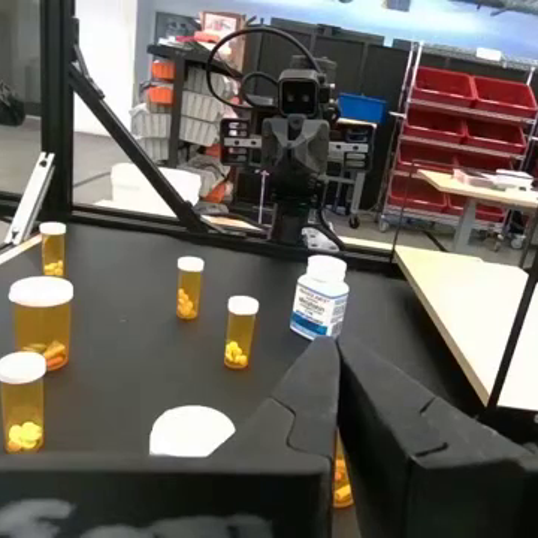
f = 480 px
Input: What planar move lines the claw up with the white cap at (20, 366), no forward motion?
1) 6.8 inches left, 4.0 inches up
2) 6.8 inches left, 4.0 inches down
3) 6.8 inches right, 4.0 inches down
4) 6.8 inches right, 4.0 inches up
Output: 2
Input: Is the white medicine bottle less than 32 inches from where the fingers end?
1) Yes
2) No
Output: 1
